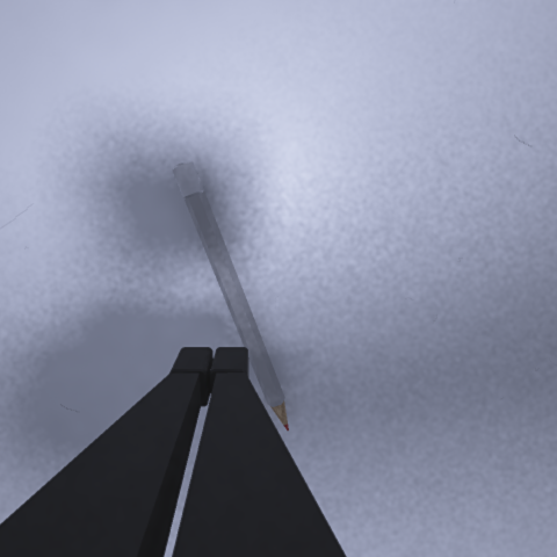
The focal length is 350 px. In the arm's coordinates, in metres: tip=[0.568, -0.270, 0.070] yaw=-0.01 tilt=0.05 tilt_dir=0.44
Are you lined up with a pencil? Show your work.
Pencil: pixel (230, 286)
Where the gripper would land: (224, 306)
Error right in the image ≈ 0.004 m
Error up in the image ≈ 0.013 m
Image right, in the arm's axes = (cos(yaw), sin(yaw)) = (cos(-0.01), sin(-0.01)) = (1.000, -0.010)
Image up, in the arm's axes = (-sin(yaw), cos(yaw)) = (0.010, 1.000)
Move = error right × image right + error up × image up = 0.004 × (1.000, -0.010) + 0.013 × (0.010, 1.000) = (0.004, 0.013) m
Goal = tip + move = (0.568, -0.270) + (0.004, 0.013) = (0.572, -0.257) m
Distance to move = √(0.004² + 0.013²) = 0.014 m
Lined up (within 0.02 m)? 0.014 < 0.02, so yes
